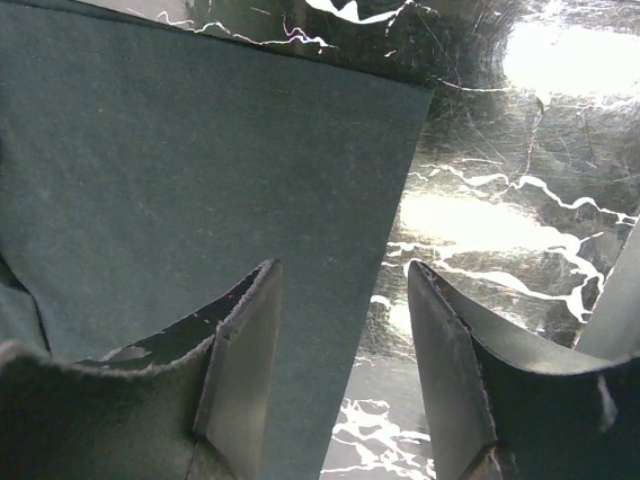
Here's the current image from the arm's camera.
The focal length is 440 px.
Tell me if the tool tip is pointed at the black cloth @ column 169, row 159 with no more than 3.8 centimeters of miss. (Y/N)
N
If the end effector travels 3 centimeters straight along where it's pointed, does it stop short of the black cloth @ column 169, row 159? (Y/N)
Y
